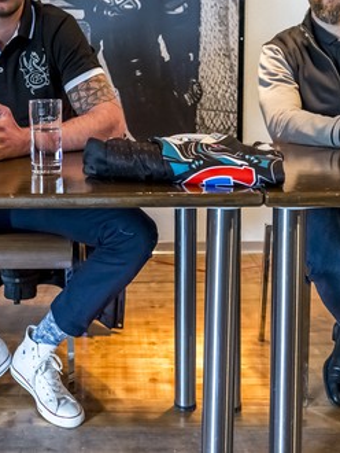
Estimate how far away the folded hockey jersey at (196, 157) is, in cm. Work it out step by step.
Endpoints: (83, 156), (283, 163)
Actual size ≈ 37.9 cm
Size in pixels = sqrt((283 - 83)^2 + (163 - 156)^2) = 200 px
Focal length ≈ 700 px
Distance from the camera = focal length * actual size / size in pixels = 700 * 37.9 / 200 = 132.7 cm
